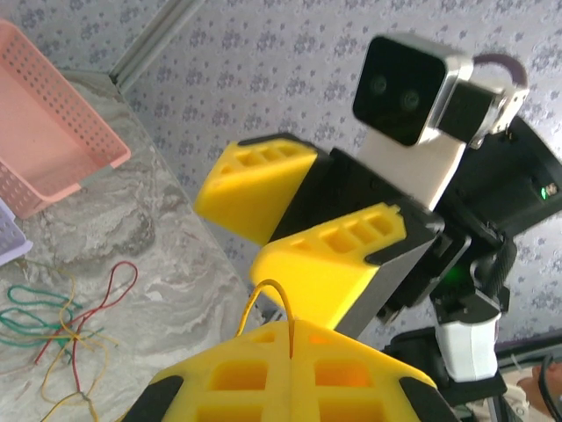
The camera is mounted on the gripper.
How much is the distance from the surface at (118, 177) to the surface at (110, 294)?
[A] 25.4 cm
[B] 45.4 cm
[A]
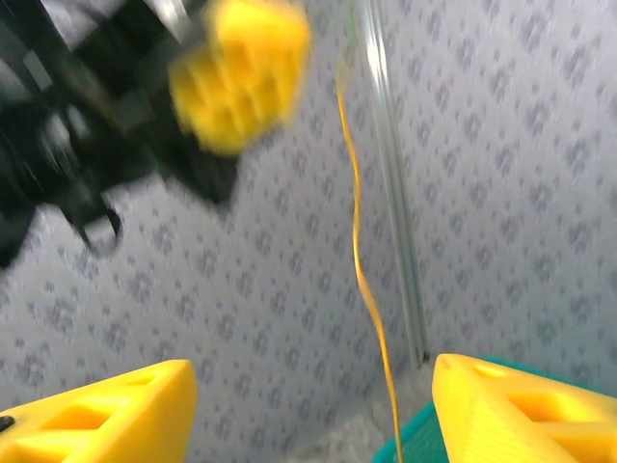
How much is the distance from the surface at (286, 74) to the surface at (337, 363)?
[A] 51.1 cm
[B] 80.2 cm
[B]
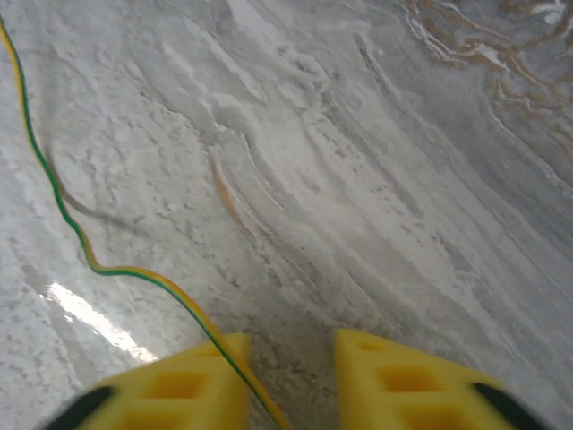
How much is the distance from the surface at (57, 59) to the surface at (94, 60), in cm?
1.1 cm
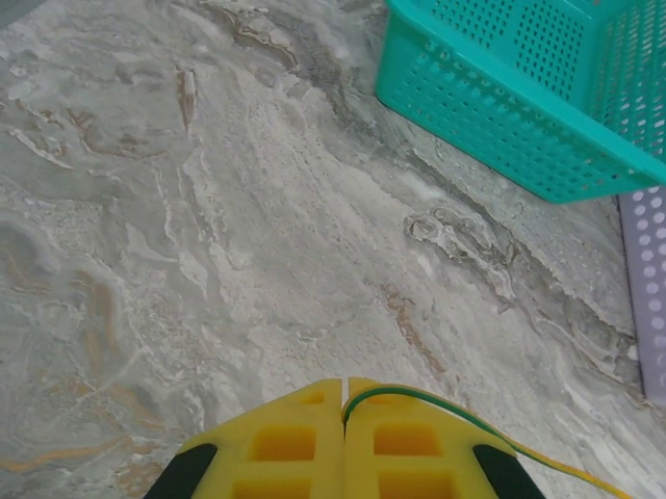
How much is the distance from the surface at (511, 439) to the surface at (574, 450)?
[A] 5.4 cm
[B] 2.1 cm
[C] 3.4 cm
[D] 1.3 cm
[A]
